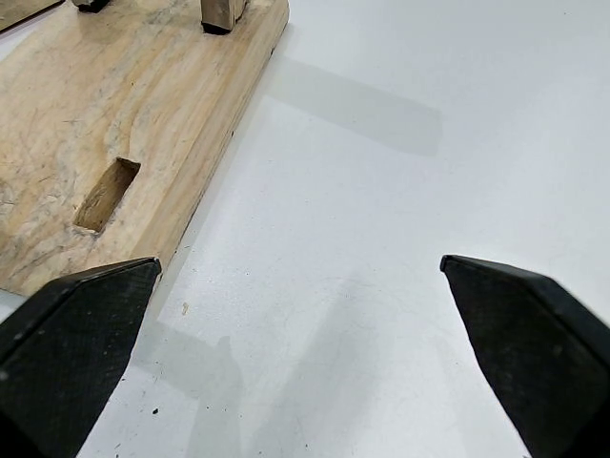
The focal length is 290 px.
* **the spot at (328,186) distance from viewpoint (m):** 0.156
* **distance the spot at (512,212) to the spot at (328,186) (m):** 0.094
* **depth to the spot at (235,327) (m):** 0.128
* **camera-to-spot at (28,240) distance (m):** 0.117
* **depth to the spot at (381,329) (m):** 0.127
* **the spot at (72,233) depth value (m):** 0.119
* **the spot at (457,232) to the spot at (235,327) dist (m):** 0.116
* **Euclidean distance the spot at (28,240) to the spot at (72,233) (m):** 0.018
